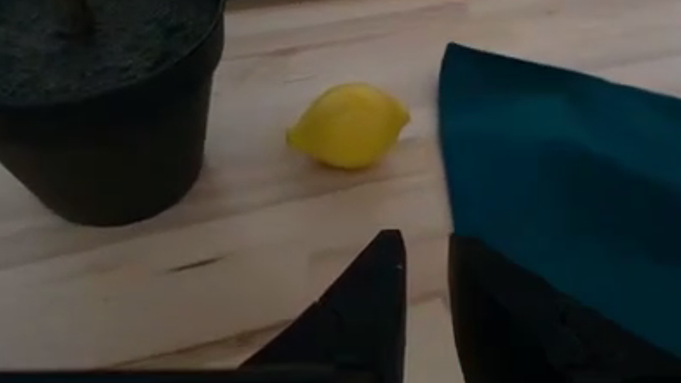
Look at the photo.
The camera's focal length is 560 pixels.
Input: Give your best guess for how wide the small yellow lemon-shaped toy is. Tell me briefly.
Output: About 0.043 meters, judging by the image.
